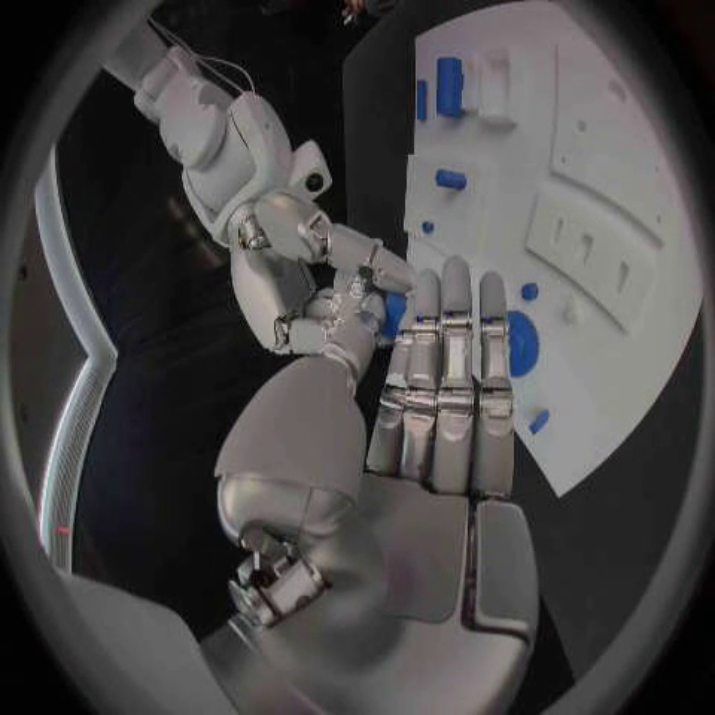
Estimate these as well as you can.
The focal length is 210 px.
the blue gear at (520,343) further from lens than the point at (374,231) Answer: No.
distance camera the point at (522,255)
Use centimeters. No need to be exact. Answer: 16
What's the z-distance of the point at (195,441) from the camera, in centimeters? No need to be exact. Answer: 62
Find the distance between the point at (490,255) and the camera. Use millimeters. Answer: 194
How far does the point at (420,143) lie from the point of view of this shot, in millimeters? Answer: 233
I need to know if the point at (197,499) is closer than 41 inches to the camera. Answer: Yes.
